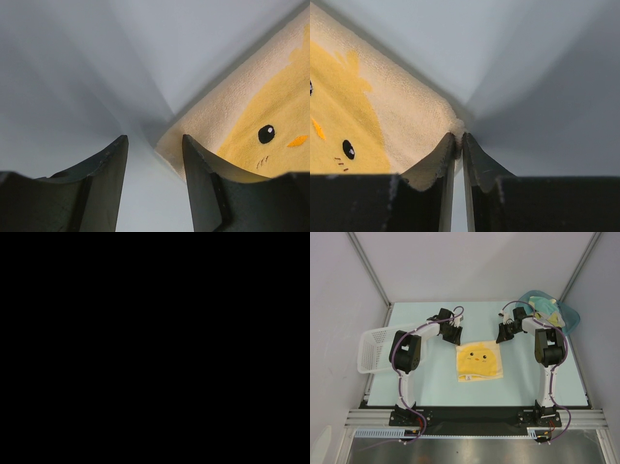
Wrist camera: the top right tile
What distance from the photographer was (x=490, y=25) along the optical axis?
136mm

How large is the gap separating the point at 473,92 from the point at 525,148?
0.05 m

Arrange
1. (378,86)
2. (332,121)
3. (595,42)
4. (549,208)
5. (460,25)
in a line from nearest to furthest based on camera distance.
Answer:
(549,208) < (595,42) < (460,25) < (378,86) < (332,121)

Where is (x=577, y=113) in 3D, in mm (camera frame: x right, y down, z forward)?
(61, -2, 128)

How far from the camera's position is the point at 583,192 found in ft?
0.12

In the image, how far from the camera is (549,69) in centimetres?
12.8

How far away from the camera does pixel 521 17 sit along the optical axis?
0.13 metres

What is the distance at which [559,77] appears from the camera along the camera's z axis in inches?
4.98

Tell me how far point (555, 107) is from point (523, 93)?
0.065 ft

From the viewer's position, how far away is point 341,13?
0.623 feet

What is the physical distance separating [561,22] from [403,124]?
12.8cm

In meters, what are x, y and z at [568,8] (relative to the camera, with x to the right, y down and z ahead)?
(0.052, -0.054, 0.115)

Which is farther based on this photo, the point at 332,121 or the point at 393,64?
the point at 332,121

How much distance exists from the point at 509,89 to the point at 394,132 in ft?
0.33

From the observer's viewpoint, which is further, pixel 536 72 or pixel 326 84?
pixel 326 84

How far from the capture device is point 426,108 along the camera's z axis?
166 millimetres

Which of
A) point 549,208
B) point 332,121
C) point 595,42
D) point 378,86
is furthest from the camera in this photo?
point 332,121

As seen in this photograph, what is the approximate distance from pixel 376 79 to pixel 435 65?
0.171 feet

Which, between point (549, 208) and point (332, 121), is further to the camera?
point (332, 121)

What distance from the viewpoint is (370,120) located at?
20.0cm

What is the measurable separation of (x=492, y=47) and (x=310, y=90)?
0.633 feet

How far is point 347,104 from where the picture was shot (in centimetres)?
20.6

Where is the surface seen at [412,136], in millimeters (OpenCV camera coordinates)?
(-42, 16, 182)
